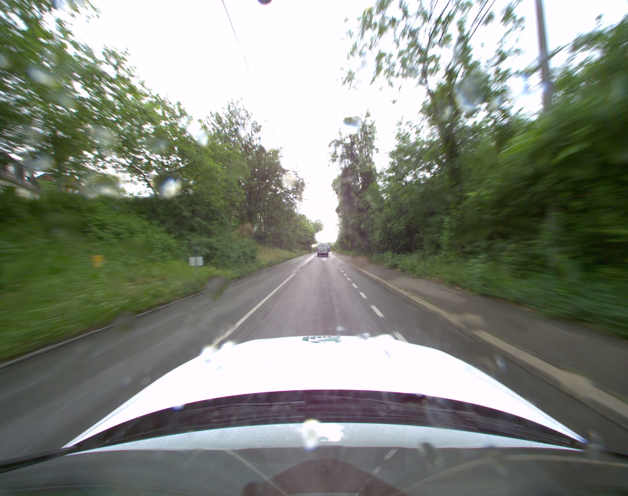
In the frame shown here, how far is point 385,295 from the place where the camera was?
7567 mm

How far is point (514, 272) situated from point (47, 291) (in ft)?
37.6

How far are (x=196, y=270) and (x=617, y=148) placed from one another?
1415cm

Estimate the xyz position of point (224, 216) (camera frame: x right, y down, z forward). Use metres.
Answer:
(-7.80, -2.48, 19.43)

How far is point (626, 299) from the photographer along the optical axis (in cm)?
376

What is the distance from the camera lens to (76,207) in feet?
36.0

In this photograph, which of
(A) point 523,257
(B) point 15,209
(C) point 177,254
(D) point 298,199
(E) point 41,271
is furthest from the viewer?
(D) point 298,199

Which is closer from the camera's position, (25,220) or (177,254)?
(25,220)

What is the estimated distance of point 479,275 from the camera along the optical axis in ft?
20.8

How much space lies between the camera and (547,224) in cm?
517

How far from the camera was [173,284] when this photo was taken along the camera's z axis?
28.7ft

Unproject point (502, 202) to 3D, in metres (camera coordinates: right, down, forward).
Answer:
(5.33, -1.25, 6.80)

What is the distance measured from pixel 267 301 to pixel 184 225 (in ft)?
38.6

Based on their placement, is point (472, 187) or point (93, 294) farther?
point (472, 187)

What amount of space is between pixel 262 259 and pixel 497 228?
18.8m

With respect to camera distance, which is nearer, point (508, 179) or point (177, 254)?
point (508, 179)

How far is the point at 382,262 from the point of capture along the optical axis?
705 inches

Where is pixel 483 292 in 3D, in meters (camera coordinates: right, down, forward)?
(4.32, 1.19, 6.16)

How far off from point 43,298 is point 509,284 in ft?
34.1

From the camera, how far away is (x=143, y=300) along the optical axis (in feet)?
22.8

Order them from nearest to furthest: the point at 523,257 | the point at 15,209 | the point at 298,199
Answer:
the point at 523,257, the point at 15,209, the point at 298,199

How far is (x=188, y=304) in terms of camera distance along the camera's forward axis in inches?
304

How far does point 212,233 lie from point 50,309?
476 inches
